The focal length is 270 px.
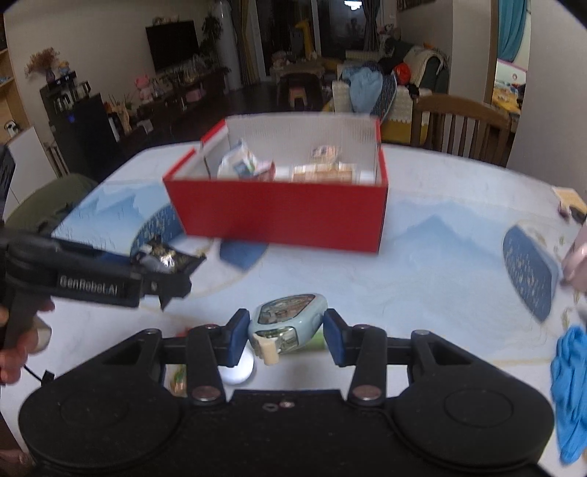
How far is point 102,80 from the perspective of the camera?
194.3cm

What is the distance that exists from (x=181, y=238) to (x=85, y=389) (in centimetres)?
37.3

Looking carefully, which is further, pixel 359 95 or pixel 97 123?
pixel 97 123

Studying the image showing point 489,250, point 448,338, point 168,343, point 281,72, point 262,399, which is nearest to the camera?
point 262,399

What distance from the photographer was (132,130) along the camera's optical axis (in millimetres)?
2293

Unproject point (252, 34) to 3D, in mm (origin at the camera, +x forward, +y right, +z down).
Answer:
(3562, -614, -3704)

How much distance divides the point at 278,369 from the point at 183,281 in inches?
5.02

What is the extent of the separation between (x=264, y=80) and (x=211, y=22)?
150.2 centimetres

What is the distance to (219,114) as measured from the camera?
3.083 meters

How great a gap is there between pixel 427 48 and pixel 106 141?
2776 mm

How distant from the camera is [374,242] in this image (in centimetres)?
31.7

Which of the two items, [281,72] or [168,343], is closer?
[168,343]

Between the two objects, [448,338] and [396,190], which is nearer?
[448,338]

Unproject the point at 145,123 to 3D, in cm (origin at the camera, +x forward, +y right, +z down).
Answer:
(243.0, -153.6, -137.5)

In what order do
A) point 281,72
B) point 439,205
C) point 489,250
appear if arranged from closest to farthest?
point 489,250 < point 439,205 < point 281,72

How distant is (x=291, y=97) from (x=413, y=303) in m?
3.351

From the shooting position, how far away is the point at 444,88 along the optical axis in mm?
1431

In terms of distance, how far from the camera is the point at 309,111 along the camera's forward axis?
9.113ft

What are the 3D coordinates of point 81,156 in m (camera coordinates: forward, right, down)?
(1.728, -1.755, -0.802)

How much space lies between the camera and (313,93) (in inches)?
119.12

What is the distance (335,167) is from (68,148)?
2.507 m

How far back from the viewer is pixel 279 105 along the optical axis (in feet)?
10.110

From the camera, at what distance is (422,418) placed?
0.044 metres
